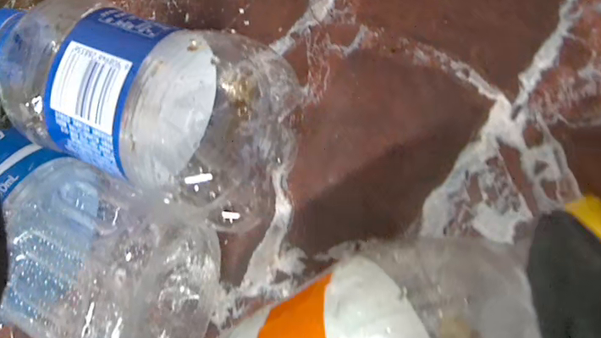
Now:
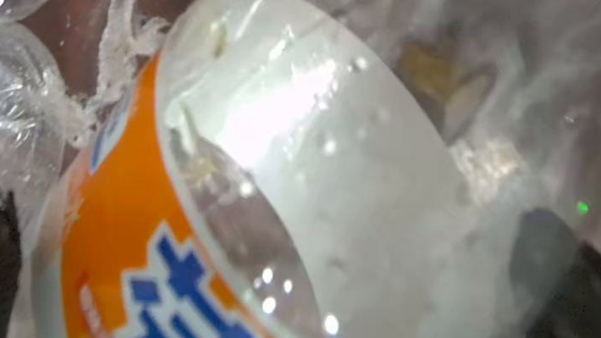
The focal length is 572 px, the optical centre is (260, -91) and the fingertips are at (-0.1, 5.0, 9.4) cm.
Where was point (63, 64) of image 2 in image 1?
[223, 257]
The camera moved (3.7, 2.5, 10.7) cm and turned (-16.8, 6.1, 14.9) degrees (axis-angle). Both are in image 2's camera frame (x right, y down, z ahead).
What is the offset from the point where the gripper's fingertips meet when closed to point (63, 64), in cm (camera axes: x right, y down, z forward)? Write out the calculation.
In image 1: (223, 257)
Lens distortion: small
Corrected for the turn = (223, 257) rotated by (16.8, -6.1, -14.9) degrees = (230, 65)
Disparity in x = 230 − 63 = 167 px
Pixels from centre = 230 − 260 = -30 px
Depth = (focal length × move right − pixels from centre × move ahead) / disparity = (572 × 3.7 − (-30) × 10.7) / 167 = (2116.4 − (-321)) / 167 = 2437.4 / 167 = 14.6 cm
Right of the camera ≈ -5.0 cm
Down from the camera ≈ 3.7 cm
Offset = (right, down, depth) − fingertips = (-5.0, 3.7, 14.6) − (-0.1, 5.0, 9.4) = (-4.9, -1.3, 5.2) cm
Between the fingers? no
